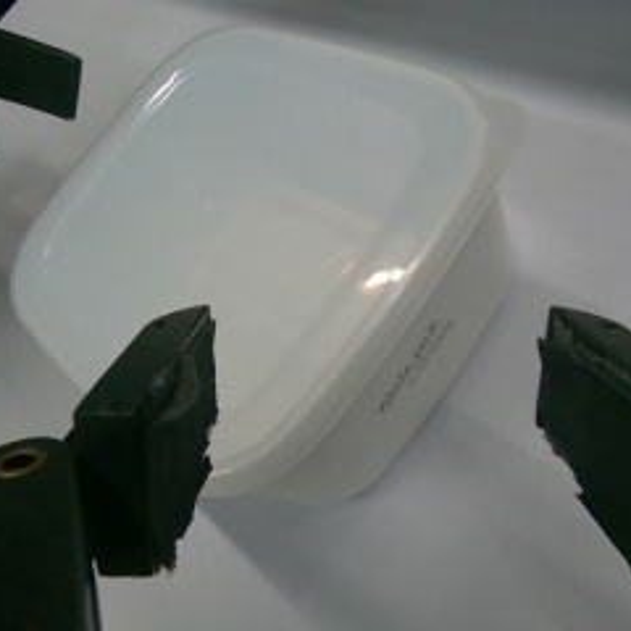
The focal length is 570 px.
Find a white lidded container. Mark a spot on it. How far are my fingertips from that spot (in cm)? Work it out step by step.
Where the fingertips would meet: at (375, 348), depth ~ 11.2 cm
White lidded container: at (258, 222), depth ~ 14.0 cm
Forward = object depth - fingertip depth = 14.0 - 11.2 = 2.8 cm
Right of the fingertips ~ -2.6 cm
Down from the fingertips ~ -2.9 cm
Distance = sqrt(forward**2 + right**2 + down**2) = sqrt(2.8**2 + (-2.6)**2 + (-2.9)**2) = 4.8 cm
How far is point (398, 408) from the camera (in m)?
0.168
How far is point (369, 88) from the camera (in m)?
0.141
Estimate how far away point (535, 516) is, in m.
0.149
